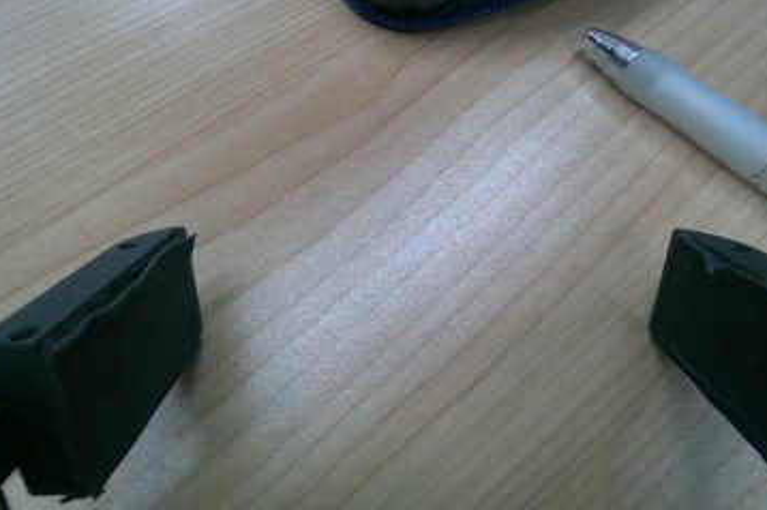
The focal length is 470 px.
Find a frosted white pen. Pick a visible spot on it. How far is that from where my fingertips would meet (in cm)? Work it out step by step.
Where the fingertips would meet: pixel (437, 261), depth ≈ 11.2 cm
Frosted white pen: pixel (755, 148), depth ≈ 10.5 cm
Ahead = object depth - fingertip depth = 10.5 - 11.2 = -0.7 cm
Right of the fingertips ≈ 7.2 cm
Down from the fingertips ≈ -2.6 cm
Straight-line distance = sqrt(ahead^2 + right^2 + down^2) = sqrt((-0.7)^2 + 7.2^2 + (-2.6)^2) = 7.7 cm
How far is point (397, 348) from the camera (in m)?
0.10
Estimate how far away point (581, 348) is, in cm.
9.6
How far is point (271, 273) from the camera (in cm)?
10.2
